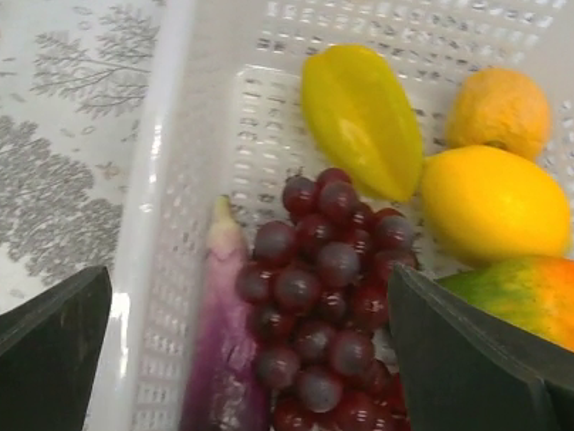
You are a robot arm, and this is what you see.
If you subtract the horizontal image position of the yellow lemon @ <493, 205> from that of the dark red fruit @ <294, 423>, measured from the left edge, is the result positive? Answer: No.
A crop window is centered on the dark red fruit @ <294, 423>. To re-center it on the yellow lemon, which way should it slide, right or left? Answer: Right.
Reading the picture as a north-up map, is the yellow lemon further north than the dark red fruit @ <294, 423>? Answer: Yes.
